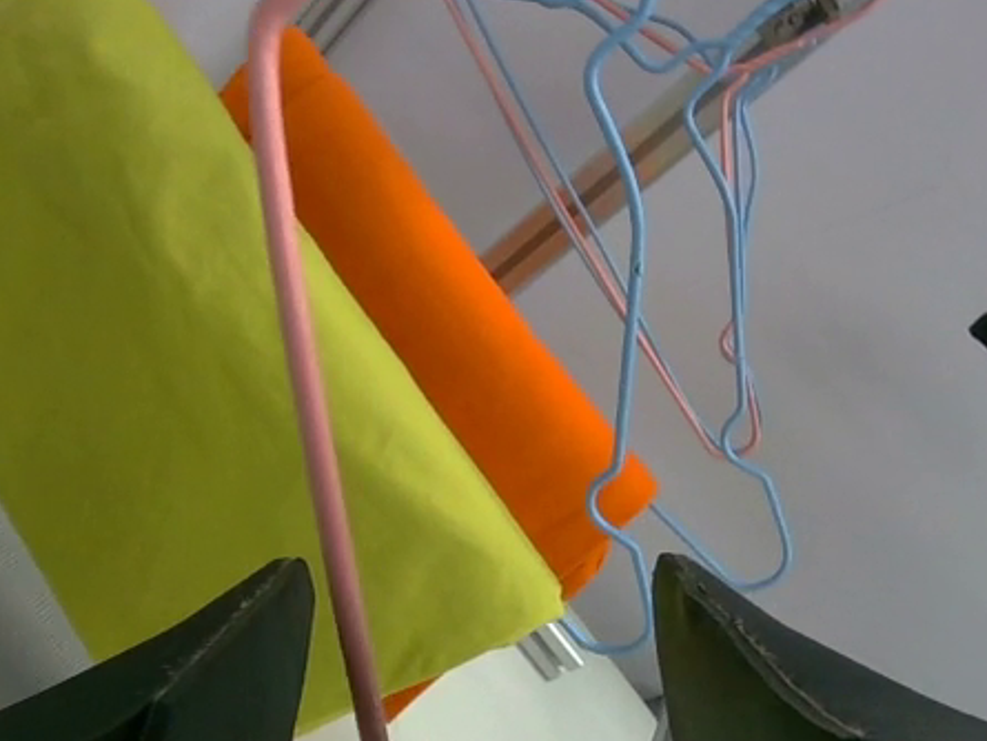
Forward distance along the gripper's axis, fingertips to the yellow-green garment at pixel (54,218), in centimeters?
16.9cm
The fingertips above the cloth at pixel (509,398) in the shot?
no
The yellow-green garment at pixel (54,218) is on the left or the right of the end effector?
left
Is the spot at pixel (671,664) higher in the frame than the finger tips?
no
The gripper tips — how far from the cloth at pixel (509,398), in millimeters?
255mm
